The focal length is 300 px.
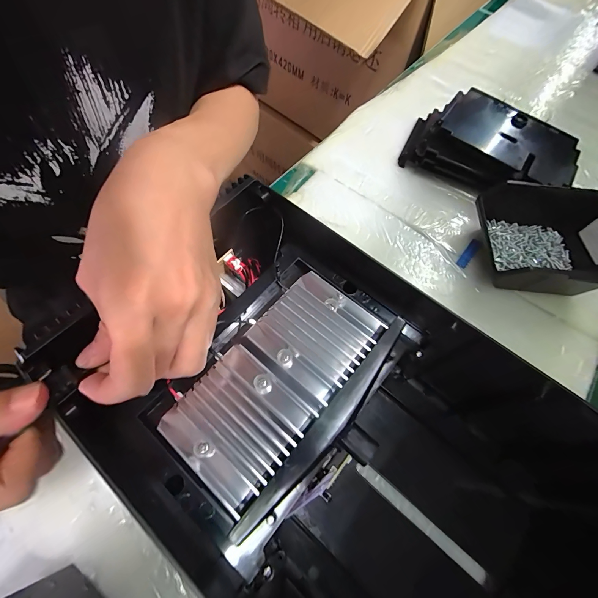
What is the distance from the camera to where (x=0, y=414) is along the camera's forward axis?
0.151 meters

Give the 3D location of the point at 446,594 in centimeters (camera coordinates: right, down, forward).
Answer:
(11.3, 22.6, 23.2)

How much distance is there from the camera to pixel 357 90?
2.388 feet

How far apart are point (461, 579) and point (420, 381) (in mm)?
148

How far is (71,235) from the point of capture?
0.809 feet

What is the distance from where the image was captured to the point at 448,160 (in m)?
0.389

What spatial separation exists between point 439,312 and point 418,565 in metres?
0.207

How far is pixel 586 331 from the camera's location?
0.335m

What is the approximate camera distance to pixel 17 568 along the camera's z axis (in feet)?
0.743

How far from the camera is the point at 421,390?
28.0 cm

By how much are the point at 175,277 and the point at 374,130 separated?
1.471ft

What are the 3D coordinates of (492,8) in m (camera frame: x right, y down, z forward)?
(0.446, -0.669, 0.698)

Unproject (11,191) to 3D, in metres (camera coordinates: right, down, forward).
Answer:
(-0.184, -0.069, 0.193)

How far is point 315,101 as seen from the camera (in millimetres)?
801

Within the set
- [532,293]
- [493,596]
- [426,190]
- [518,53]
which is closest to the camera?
[493,596]

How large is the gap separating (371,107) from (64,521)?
0.637 metres

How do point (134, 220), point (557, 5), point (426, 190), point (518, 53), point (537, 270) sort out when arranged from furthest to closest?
point (557, 5) > point (518, 53) > point (426, 190) > point (537, 270) > point (134, 220)

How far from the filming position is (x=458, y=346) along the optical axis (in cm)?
21.4

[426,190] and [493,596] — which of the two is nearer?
[493,596]

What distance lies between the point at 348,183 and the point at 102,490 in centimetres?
42.9

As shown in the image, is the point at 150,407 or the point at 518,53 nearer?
the point at 150,407

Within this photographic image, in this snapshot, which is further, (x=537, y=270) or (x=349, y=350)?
(x=537, y=270)

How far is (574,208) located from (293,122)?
73.1cm
